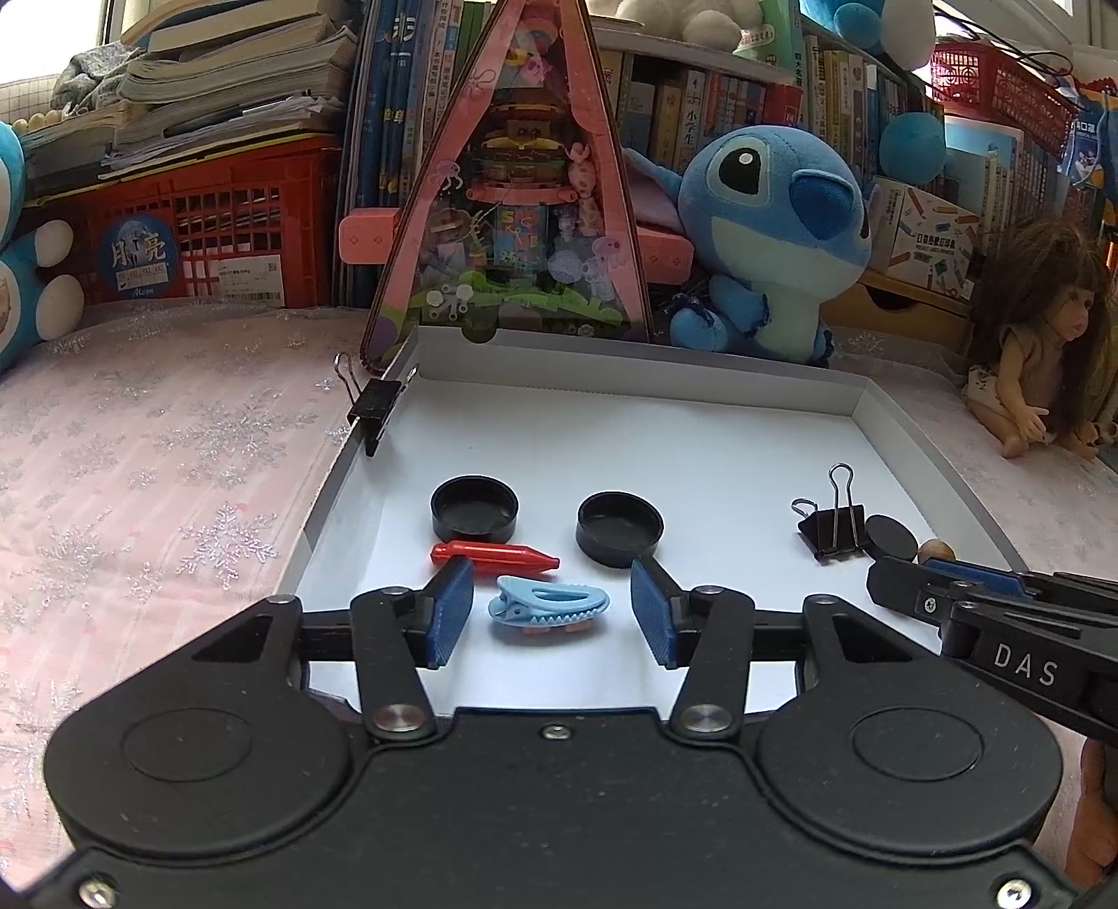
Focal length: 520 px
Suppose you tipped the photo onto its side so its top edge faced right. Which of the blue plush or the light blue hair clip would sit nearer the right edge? the blue plush
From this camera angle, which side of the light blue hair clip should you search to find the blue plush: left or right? right
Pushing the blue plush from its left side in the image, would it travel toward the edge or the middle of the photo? the edge
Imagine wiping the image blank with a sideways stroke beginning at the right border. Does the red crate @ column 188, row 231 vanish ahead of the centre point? no
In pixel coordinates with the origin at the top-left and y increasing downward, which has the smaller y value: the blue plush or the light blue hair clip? the blue plush
